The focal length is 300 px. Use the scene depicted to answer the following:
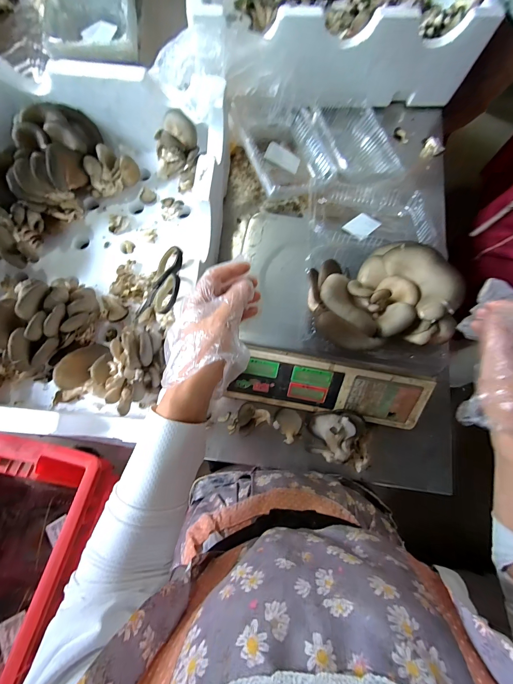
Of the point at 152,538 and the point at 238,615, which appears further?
the point at 152,538

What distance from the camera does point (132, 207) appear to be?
0.60m

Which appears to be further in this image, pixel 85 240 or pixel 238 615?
pixel 85 240

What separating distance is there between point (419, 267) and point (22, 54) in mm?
1046

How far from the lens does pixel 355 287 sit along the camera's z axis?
0.37m

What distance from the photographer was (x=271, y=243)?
1.577 feet

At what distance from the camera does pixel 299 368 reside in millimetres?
468

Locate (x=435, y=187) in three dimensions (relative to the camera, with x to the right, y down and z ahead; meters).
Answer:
(0.405, -0.351, 0.678)

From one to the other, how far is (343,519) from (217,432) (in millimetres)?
233

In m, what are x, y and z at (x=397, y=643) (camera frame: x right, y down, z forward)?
(0.083, 0.177, 0.176)

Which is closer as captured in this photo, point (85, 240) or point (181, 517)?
point (181, 517)

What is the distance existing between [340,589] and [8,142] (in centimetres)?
81.4

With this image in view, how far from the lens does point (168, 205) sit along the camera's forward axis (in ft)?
1.88

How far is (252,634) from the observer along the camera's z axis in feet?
0.60

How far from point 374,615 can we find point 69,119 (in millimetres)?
795

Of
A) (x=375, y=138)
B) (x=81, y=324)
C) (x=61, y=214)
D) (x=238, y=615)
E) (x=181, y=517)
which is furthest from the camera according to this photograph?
(x=375, y=138)

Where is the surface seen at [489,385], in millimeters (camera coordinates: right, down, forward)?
(215, 40, 275)

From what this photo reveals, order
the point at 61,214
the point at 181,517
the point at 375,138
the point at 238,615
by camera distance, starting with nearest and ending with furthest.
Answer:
the point at 238,615, the point at 181,517, the point at 61,214, the point at 375,138

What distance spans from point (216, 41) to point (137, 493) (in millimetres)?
661

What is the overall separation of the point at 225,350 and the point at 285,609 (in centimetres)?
18.7

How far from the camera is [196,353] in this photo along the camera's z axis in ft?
0.86

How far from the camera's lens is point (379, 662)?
169mm

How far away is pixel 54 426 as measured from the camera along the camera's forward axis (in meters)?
0.35
